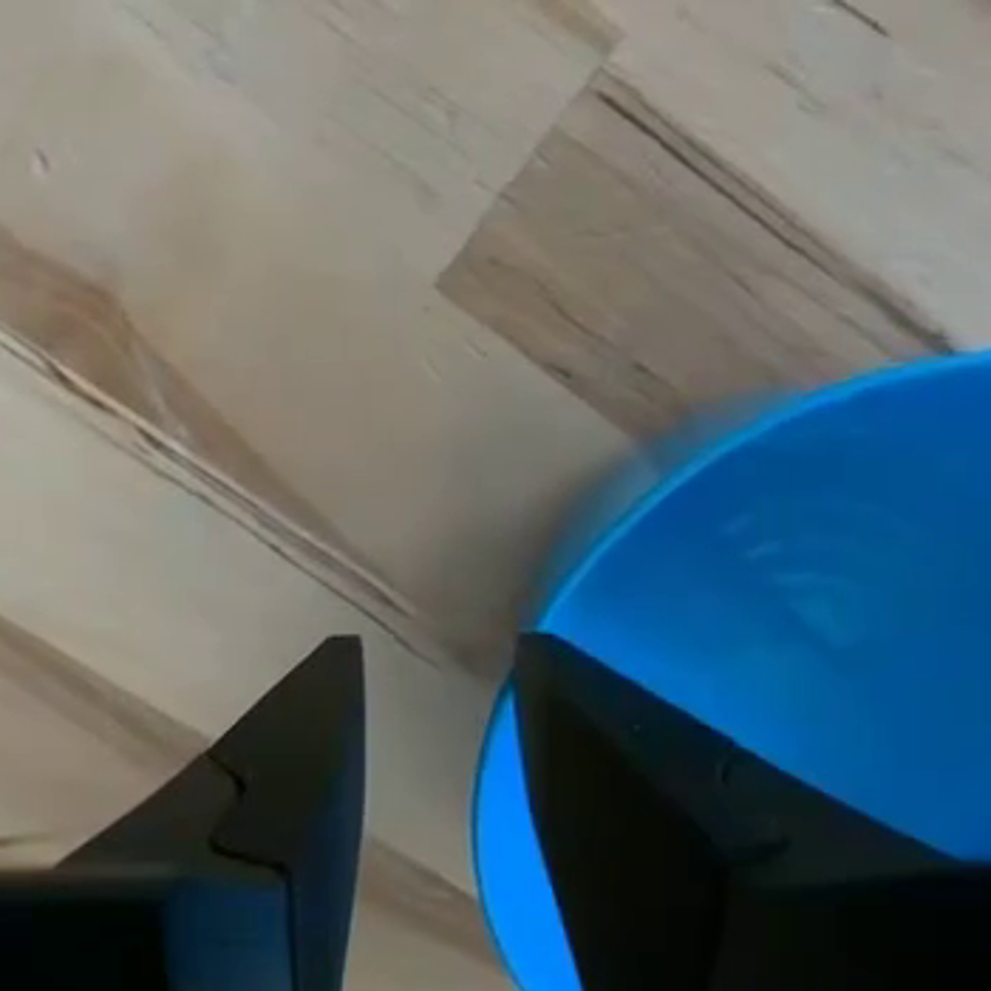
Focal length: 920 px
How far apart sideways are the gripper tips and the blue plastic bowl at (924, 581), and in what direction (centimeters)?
8.2 cm to the right.
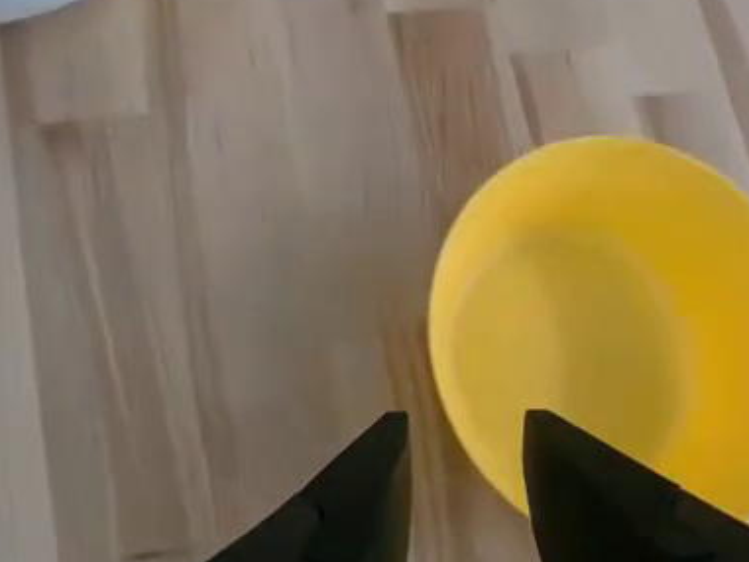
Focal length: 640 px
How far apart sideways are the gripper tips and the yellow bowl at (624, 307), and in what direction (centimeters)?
6.3 cm to the right.
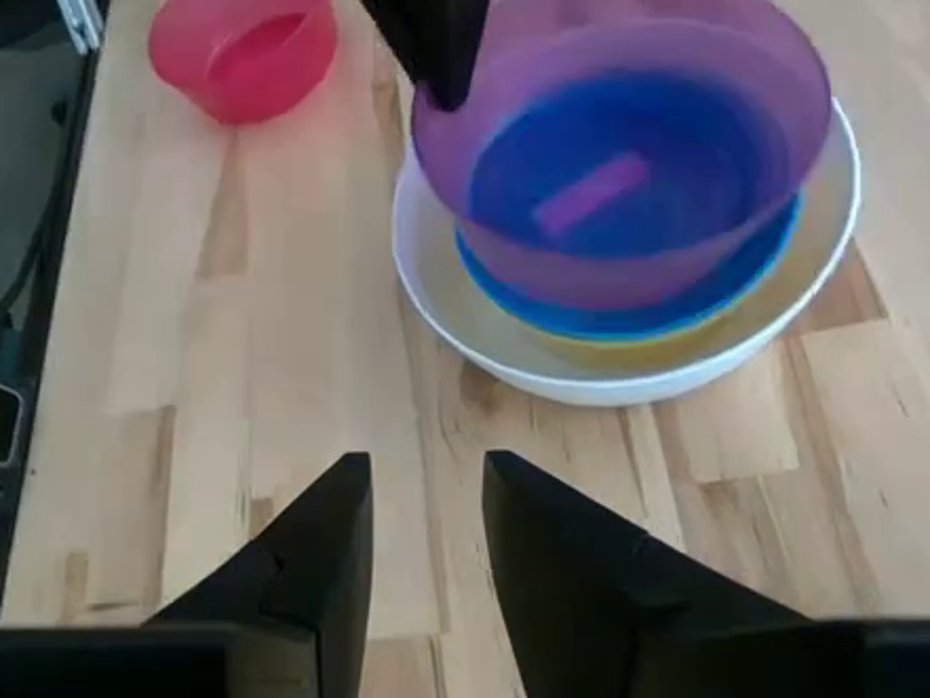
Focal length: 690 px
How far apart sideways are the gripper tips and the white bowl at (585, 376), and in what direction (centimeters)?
6.1 cm to the right.
